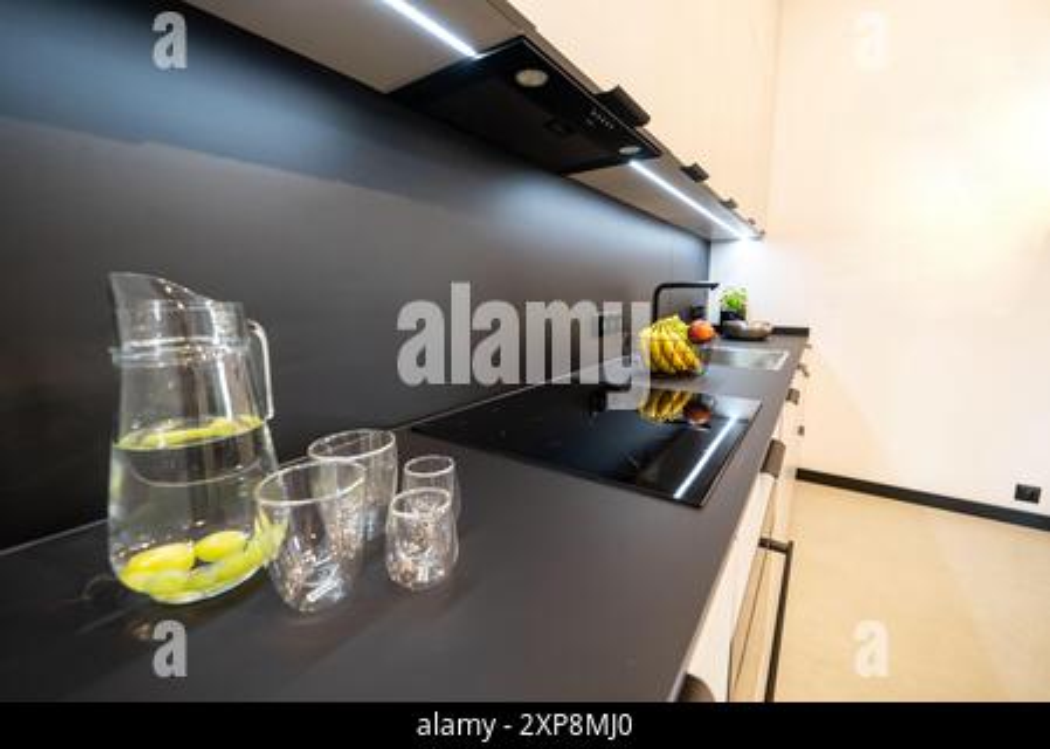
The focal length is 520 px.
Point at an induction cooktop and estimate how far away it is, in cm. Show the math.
Pixel: (611, 434)
Edge pixels: (419, 424), (737, 443)
Size in the image = √((737 − 419)² + (443 − 424)²) = 319 px
Actual size ≈ 48.1 cm
Depth = focal length × actual size / size in the image = 520 × 48.1 / 319 = 78.4 cm
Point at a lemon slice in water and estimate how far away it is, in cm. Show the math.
Pixel: (162, 560)
Edge pixels: (125, 567), (192, 553)
Size in the image = √((192 − 125)² + (567 − 553)²) = 68 px
Actual size ≈ 5.4 cm
Depth = focal length × actual size / size in the image = 520 × 5.4 / 68 = 41.3 cm
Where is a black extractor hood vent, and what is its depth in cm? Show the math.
Pixel: (534, 111)
Edge pixels: (394, 92), (658, 148)
Size in the image = √((658 − 394)² + (148 − 92)²) = 270 px
Actual size ≈ 38.3 cm
Depth = focal length × actual size / size in the image = 520 × 38.3 / 270 = 73.8 cm
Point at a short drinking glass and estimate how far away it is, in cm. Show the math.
Pixel: (312, 532)
Edge pixels: (312, 462), (314, 609)
Size in the image = √((314 − 312)² + (609 − 462)²) = 147 px
Actual size ≈ 12.3 cm
Depth = focal length × actual size / size in the image = 520 × 12.3 / 147 = 43.5 cm
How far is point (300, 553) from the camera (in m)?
0.426
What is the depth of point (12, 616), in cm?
38.9
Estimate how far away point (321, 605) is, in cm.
40.7
